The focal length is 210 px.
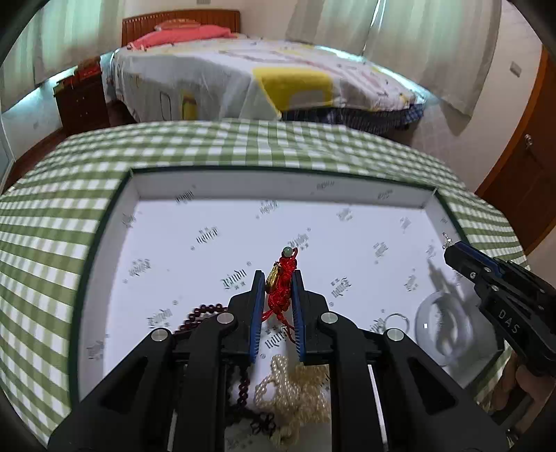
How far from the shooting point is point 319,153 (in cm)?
25.0

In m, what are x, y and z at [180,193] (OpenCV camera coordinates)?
(-0.086, -0.028, 0.173)

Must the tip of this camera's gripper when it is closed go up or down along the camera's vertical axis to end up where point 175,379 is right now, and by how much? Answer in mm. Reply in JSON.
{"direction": "down", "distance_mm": 18}

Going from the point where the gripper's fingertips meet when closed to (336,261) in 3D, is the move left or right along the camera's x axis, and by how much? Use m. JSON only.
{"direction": "right", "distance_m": 0.046}

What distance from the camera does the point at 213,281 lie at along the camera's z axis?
137mm

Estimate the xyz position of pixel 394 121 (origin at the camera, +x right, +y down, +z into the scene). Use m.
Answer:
(0.607, -0.536, 0.909)

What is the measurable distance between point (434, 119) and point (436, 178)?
1.236 m

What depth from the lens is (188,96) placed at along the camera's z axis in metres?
0.420

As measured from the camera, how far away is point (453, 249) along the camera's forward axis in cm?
13.7

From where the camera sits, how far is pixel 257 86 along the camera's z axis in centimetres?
29.7

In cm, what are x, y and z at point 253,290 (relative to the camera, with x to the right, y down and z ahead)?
(-1.1, 3.0, 9.5)

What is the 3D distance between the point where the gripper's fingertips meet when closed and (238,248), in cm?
4.3

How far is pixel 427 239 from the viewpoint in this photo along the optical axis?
19.5cm

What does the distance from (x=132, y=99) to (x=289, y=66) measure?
3.216 ft

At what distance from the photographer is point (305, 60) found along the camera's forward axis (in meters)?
0.521

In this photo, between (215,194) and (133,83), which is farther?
(133,83)

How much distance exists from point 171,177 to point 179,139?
112 millimetres

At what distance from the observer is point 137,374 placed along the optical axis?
0.141 ft

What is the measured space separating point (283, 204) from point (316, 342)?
13.9 centimetres

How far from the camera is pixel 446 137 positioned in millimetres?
1070

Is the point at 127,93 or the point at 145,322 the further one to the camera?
the point at 127,93

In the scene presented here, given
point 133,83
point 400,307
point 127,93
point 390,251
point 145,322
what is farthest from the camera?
point 127,93

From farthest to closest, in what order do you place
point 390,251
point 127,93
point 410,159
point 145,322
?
point 127,93 → point 410,159 → point 390,251 → point 145,322

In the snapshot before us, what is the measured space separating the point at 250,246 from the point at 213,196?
0.194 ft

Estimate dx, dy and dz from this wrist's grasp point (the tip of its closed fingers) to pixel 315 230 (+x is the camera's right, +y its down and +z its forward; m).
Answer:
(0.031, -0.030, 0.048)

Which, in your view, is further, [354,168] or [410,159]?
[410,159]

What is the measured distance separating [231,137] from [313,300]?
9.73 inches
